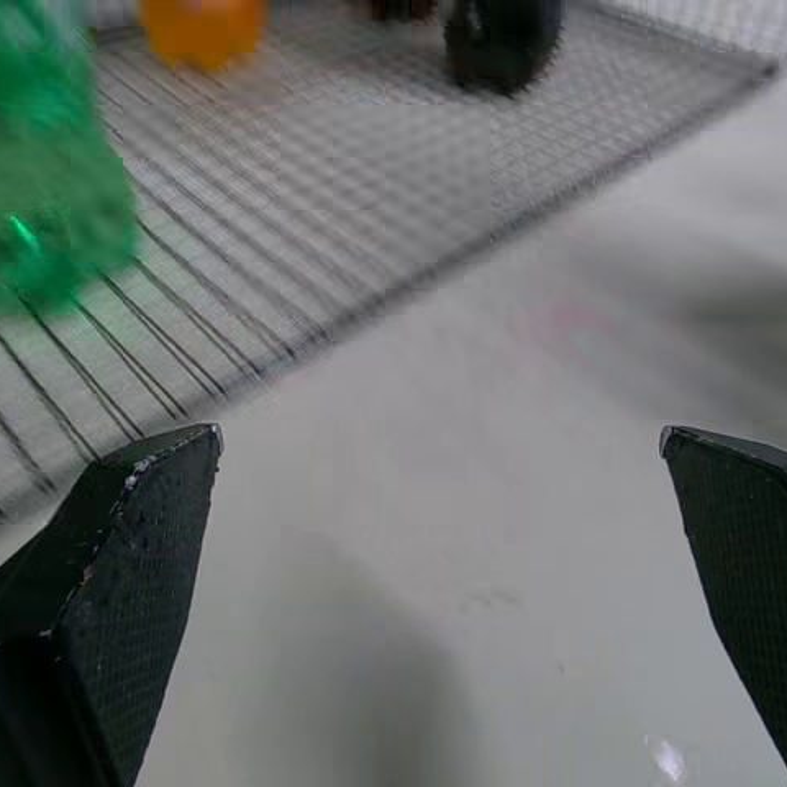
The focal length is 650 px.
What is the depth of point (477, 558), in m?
0.15
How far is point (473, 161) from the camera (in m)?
0.28
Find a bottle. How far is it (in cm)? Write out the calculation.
Position in the image: (200, 33)
Edge pixels: (148, 36), (259, 36)
Apparent span = 259 - 148 = 111 px
Real span: about 5.5 cm
Depth = focal length * real span / apparent span = 650 * 5.5 / 111 = 32.2 cm
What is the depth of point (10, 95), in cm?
16.1
